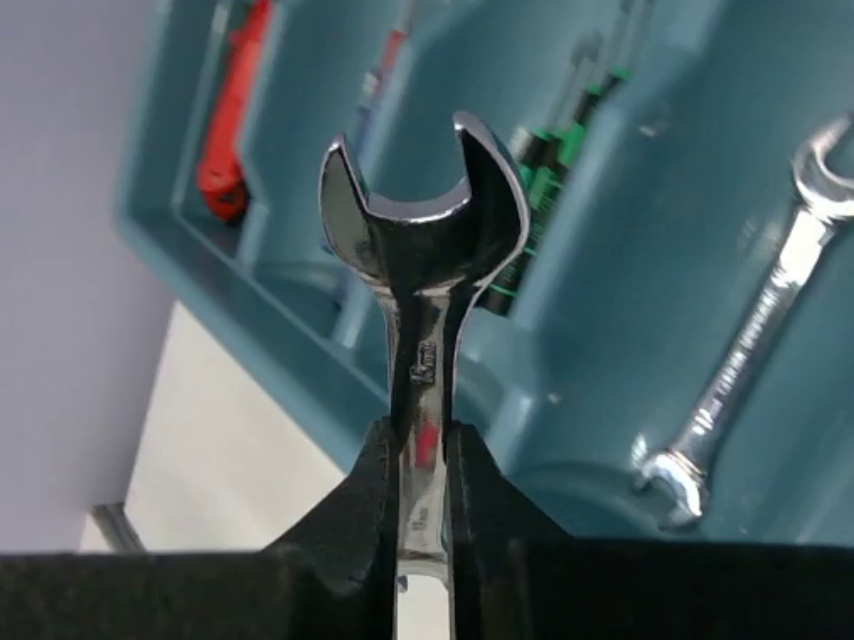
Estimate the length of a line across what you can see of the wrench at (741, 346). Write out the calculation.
True size ≈ 14.5 cm
Opposite edges: (659, 486), (841, 176)
Apparent size = √((841 - 659)² + (486 - 176)²) = 359 px
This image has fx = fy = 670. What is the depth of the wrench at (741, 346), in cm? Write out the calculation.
Depth = focal length · true size / apparent size = 670 · 14.5 / 359 = 27.1 cm
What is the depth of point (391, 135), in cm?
32.1
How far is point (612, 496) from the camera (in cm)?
30.6
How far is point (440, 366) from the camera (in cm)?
12.9
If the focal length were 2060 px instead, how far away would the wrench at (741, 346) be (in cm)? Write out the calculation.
Depth = focal length · true size / apparent size = 2060 · 14.5 / 359 = 83.2 cm
